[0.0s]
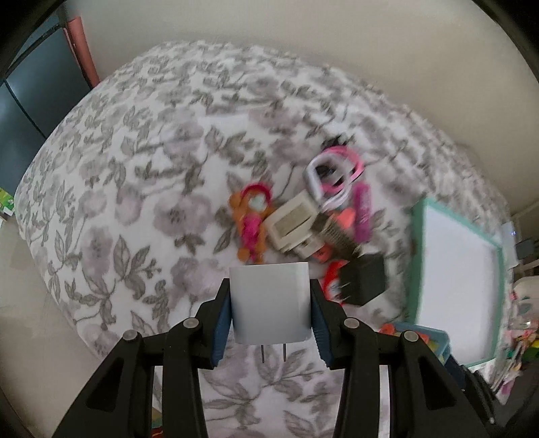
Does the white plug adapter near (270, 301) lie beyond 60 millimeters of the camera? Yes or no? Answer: yes
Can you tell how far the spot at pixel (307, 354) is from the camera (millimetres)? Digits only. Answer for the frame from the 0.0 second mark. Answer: 184
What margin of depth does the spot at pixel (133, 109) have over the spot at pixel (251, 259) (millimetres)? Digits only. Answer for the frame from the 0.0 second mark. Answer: 82
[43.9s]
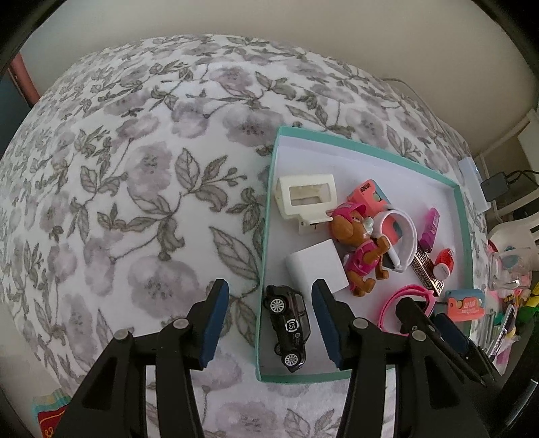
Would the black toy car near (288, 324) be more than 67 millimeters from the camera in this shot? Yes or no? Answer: yes
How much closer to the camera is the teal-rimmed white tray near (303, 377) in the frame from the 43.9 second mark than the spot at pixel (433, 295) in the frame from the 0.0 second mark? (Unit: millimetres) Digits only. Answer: 69
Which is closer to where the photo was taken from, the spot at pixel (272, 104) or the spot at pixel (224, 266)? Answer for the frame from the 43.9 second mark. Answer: spot at pixel (224, 266)
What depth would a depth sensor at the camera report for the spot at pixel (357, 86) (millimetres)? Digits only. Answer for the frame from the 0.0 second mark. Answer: 338
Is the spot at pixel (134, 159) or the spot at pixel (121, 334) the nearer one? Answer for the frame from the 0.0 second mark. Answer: spot at pixel (121, 334)
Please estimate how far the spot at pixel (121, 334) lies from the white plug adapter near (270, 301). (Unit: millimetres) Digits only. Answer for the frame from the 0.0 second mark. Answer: 202
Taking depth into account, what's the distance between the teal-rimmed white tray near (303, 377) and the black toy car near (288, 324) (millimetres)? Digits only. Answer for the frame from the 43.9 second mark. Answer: 56
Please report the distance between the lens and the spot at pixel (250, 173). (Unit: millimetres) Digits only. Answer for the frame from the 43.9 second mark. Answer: 204
